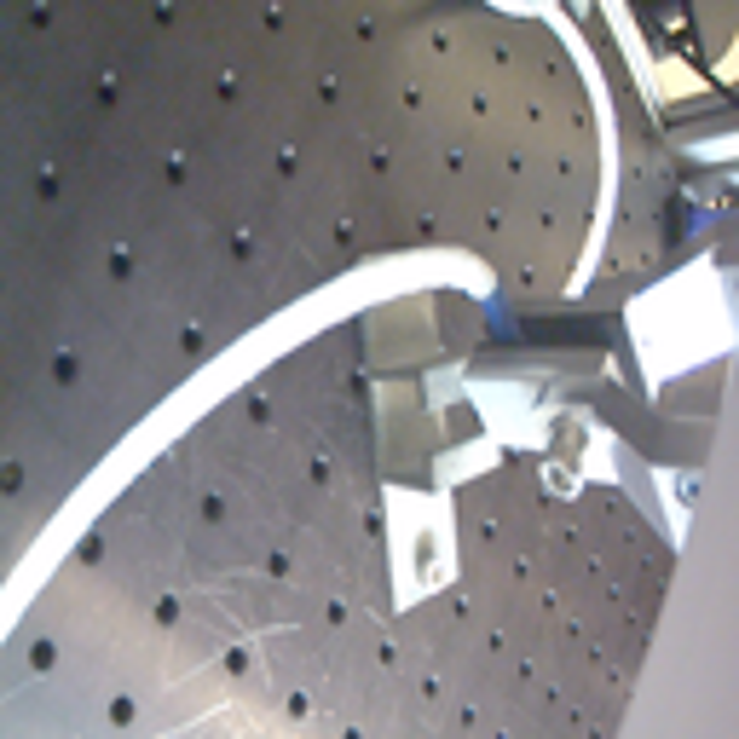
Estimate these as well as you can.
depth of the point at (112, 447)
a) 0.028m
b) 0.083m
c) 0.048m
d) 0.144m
d)

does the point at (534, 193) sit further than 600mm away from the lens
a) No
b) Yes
a)

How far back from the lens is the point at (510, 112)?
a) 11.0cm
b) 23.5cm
b)

